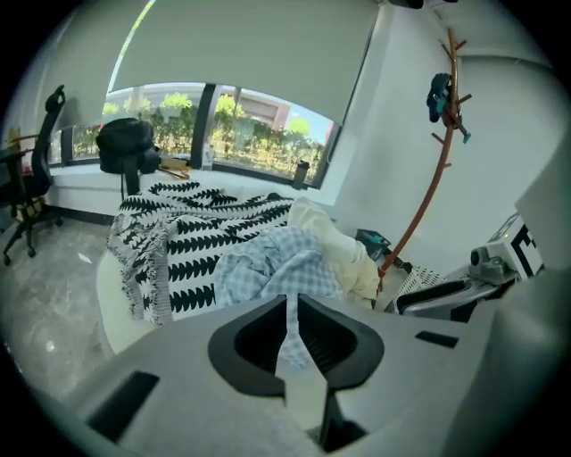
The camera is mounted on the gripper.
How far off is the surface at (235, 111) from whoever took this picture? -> 26.9 inches
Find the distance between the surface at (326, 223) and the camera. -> 20.1 inches
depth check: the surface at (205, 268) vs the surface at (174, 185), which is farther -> the surface at (174, 185)
